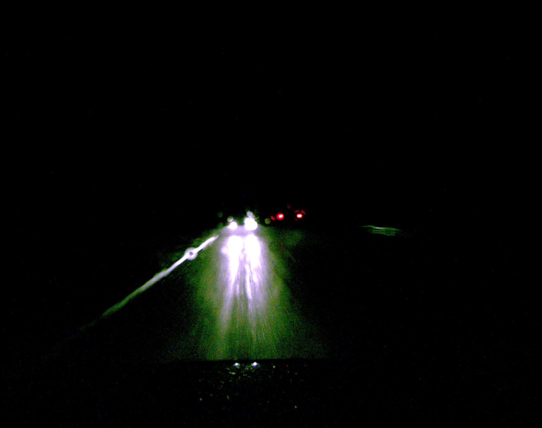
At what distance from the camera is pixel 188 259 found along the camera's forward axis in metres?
10.7

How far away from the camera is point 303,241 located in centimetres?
1619

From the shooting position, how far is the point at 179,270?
8639 mm

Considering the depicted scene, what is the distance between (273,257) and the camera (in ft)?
35.3

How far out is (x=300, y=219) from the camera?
23.1 m

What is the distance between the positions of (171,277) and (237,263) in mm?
2614

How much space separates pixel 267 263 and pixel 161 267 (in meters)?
3.36

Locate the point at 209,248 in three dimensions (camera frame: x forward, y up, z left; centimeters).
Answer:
(1415, -175, 306)

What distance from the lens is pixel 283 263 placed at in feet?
30.7

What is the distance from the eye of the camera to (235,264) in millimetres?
9635

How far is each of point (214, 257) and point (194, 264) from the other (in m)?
1.33

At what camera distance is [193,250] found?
12.7 m

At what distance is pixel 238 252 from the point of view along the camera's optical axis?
490 inches

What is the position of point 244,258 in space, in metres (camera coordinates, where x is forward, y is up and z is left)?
(10.61, -1.65, 0.98)

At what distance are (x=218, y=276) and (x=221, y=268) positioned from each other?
1.22 m

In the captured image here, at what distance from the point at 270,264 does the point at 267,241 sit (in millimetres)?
7371

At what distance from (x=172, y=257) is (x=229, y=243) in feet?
22.5

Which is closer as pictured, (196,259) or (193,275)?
(193,275)

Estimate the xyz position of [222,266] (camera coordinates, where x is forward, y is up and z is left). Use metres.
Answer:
(9.32, -1.72, 1.58)
